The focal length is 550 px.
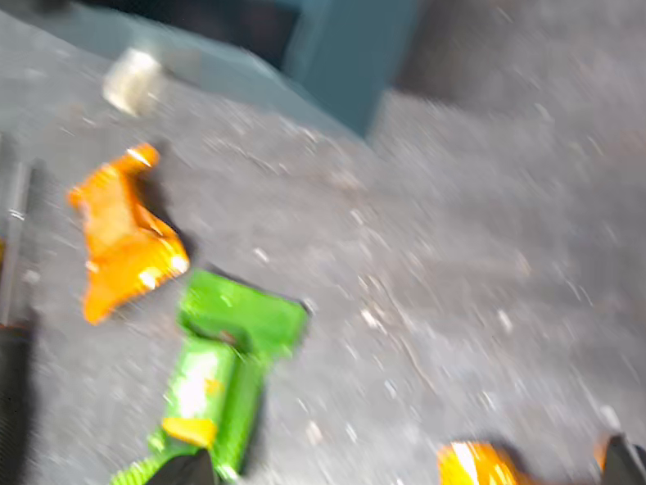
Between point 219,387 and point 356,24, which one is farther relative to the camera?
point 219,387

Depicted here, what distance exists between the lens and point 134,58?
225mm

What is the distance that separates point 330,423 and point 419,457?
45 millimetres

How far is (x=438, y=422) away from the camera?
241 millimetres

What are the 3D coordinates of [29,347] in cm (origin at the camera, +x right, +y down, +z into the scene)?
(-17.5, 5.7, 37.2)

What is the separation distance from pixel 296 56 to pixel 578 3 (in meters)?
0.169

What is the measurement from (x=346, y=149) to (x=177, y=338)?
0.437ft

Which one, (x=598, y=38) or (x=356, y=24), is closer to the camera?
(x=356, y=24)

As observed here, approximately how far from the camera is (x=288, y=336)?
282 mm

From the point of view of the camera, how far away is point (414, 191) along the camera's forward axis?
26.9cm

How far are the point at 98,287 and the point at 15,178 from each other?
0.450ft

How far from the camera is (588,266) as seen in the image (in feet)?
0.732

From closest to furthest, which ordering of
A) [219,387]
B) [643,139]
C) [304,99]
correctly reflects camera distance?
[304,99], [643,139], [219,387]

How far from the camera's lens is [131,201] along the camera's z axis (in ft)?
1.112

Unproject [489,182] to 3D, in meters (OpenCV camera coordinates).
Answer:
(0.079, -0.027, 0.252)

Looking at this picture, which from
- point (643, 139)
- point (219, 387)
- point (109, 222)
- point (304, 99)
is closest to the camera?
point (304, 99)

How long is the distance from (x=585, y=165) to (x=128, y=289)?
0.821 ft

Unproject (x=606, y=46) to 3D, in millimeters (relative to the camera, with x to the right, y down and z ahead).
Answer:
(134, -86, 237)

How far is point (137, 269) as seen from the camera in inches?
12.90

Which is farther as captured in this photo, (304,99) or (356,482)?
(356,482)

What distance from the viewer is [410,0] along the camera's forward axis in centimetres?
19.6

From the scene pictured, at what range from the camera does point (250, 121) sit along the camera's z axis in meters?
0.330

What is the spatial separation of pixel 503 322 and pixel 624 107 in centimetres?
10.5
